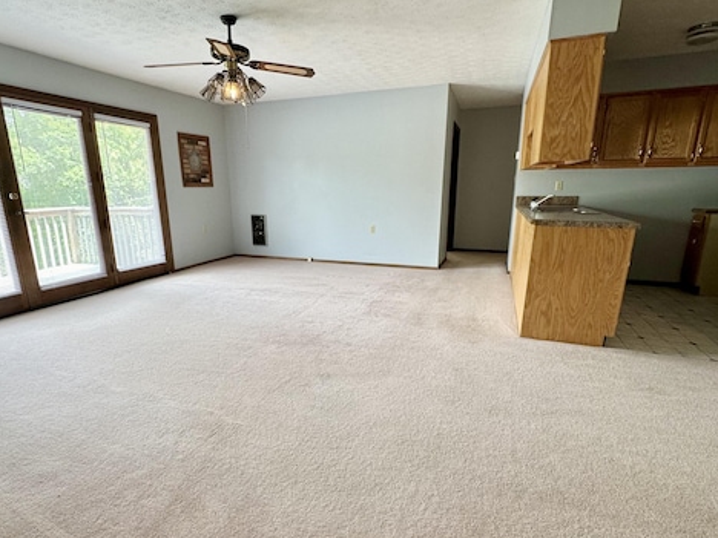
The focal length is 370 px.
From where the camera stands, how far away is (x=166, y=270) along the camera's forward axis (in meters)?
5.19

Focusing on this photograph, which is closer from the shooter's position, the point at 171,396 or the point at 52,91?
the point at 171,396

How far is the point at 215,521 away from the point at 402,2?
3.31 metres

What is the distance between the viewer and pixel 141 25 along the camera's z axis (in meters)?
3.07

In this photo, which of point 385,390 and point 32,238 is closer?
point 385,390

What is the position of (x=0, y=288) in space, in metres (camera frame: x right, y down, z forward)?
(-3.52, 0.20, 3.45)

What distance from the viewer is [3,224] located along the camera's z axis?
3330 mm

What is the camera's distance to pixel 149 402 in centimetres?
203

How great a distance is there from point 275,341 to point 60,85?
3.56m

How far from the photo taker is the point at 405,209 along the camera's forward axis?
18.1ft

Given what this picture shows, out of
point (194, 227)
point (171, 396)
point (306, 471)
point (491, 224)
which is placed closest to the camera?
point (306, 471)

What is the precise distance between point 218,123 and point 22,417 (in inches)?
206

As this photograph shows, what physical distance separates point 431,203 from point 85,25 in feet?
13.6

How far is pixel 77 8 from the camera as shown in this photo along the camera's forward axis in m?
2.73

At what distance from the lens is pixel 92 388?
2.16 metres

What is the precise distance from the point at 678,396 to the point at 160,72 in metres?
5.56

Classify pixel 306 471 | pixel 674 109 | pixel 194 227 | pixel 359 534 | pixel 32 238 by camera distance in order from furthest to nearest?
pixel 194 227, pixel 674 109, pixel 32 238, pixel 306 471, pixel 359 534

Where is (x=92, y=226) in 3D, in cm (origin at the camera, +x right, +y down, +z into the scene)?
(-310, -48, 419)

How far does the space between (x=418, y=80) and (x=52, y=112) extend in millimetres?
4114

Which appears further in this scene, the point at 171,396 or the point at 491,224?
the point at 491,224

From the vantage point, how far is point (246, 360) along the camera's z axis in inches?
101

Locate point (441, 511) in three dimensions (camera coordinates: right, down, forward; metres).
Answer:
(0.30, 0.91, 1.38)

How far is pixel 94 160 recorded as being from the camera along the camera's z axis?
413 centimetres
